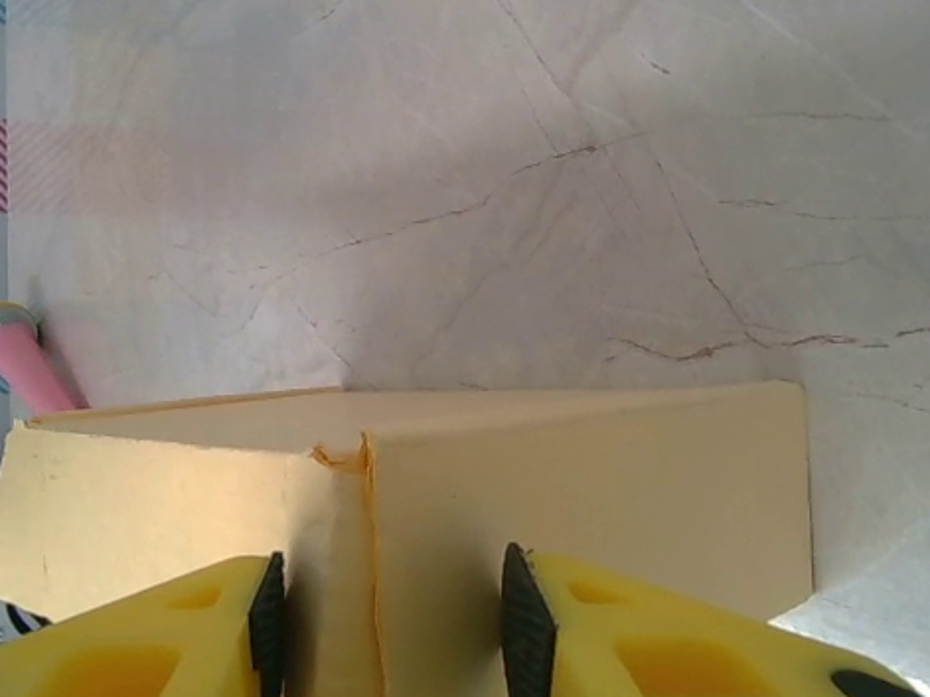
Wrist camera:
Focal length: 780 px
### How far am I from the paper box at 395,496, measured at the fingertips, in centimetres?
1.4 centimetres

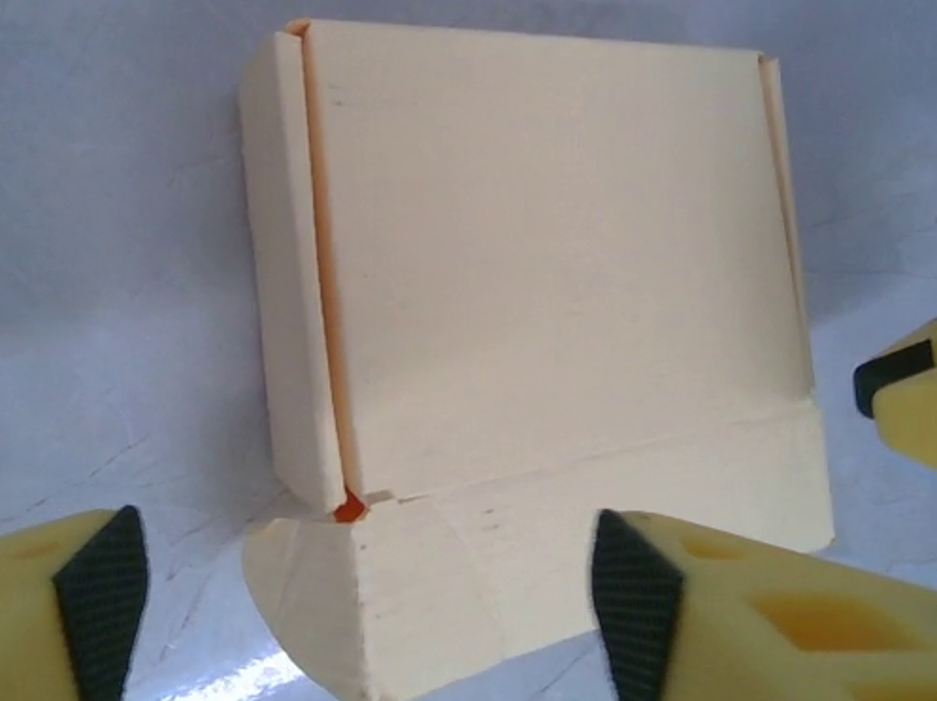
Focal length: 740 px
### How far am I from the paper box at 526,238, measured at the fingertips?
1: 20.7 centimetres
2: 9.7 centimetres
2: 9.7 centimetres

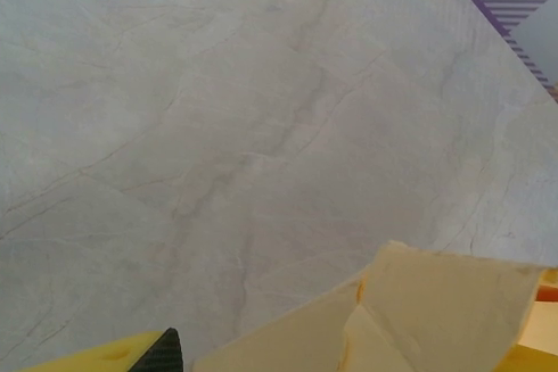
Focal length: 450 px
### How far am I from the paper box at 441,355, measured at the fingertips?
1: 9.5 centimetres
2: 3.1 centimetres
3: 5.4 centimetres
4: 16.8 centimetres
2: 3.1 centimetres

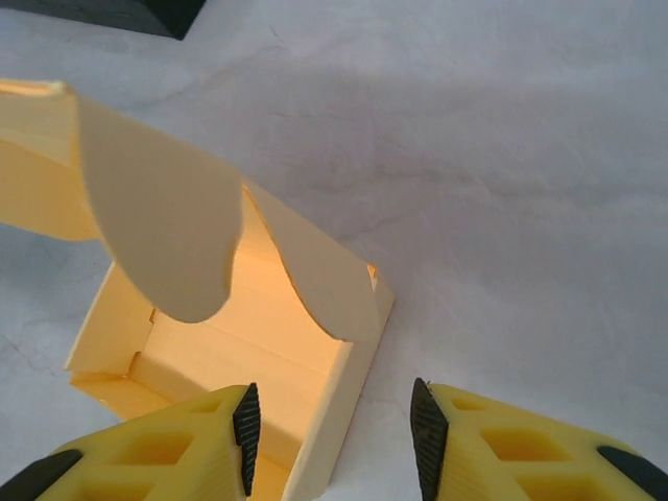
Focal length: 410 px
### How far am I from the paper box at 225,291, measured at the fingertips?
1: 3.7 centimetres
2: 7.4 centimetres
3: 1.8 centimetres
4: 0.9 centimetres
1: 3.7 centimetres

